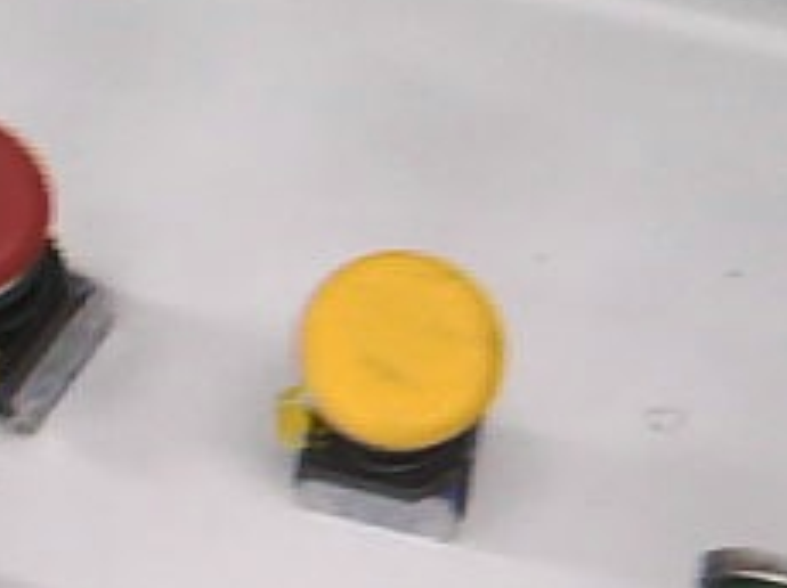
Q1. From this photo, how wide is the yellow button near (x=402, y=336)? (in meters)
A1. Around 0.04 m across.

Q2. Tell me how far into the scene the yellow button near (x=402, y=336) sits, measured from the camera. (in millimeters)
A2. Its depth is about 301 mm.

